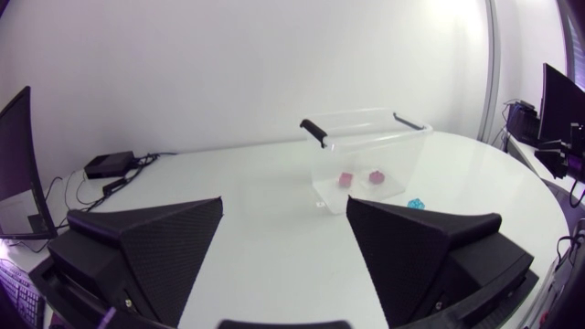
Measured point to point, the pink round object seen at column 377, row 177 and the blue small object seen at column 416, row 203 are 124 millimeters apart.
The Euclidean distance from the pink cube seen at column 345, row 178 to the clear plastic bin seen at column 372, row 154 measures 68 millimeters.
